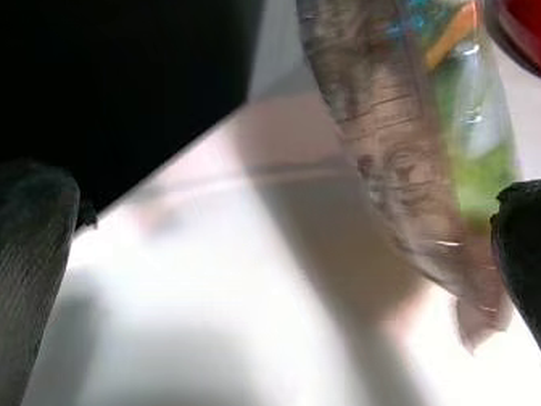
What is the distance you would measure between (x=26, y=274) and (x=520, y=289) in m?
0.070

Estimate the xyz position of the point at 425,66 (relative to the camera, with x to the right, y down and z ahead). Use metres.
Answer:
(0.027, -0.023, 0.111)

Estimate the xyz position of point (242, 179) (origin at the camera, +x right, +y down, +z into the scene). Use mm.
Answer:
(-11, -9, 240)

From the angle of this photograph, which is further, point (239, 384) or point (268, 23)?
point (268, 23)

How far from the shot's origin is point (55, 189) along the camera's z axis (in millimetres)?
91

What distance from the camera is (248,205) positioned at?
8.96 inches

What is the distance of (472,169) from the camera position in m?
0.120

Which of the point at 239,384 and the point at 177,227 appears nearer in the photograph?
the point at 239,384

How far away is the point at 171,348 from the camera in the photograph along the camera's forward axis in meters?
0.172

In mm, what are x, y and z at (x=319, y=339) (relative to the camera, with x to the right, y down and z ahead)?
(13, 37, 184)

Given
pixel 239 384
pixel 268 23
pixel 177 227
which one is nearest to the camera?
pixel 239 384

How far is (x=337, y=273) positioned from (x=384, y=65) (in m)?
0.102

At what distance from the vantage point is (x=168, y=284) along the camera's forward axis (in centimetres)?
19.0

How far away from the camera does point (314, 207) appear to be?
234mm

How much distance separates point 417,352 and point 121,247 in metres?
0.091

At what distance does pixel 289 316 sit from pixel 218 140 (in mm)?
94

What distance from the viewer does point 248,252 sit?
0.682ft

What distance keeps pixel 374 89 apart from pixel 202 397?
8.8 centimetres

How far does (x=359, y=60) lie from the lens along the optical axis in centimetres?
11.7

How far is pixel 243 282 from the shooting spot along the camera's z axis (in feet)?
0.644

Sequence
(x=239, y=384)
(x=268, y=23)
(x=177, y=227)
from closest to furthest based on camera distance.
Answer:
(x=239, y=384) → (x=177, y=227) → (x=268, y=23)

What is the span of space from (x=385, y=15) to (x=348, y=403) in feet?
0.331
